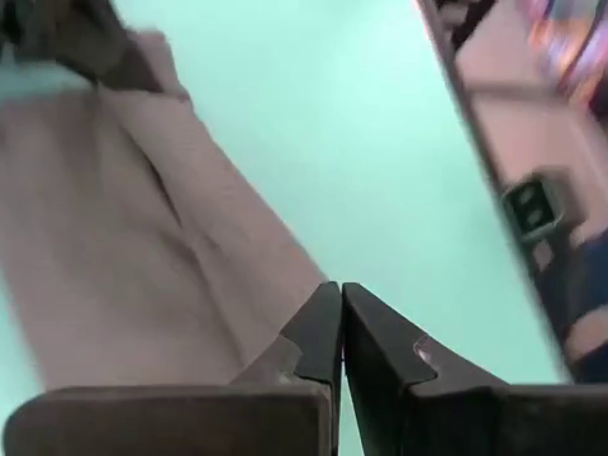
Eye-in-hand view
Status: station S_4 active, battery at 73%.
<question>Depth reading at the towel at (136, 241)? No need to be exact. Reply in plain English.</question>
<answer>Maybe 10 inches.</answer>
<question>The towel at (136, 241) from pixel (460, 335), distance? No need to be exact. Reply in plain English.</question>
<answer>Looks like 9 inches.</answer>
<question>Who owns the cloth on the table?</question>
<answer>The photo can't tell us who owns the cloth.</answer>
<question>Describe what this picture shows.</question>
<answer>A blurry wrist-camera view shows dark gripper fingers above a brownish-grey cloth on a pale green surface, with another dark gripper touching the cloth at the upper left and some indistinct clutter beyond the surface's edge on the right.</answer>
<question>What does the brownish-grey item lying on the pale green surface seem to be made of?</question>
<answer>It seems to be made of soft fabric.</answer>
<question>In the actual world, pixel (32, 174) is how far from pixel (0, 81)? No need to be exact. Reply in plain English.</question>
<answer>Just about 3 inches.</answer>
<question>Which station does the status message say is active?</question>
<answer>Station S_4</answer>
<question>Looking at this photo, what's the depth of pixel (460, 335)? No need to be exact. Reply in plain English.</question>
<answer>Estimated at 11 inches.</answer>
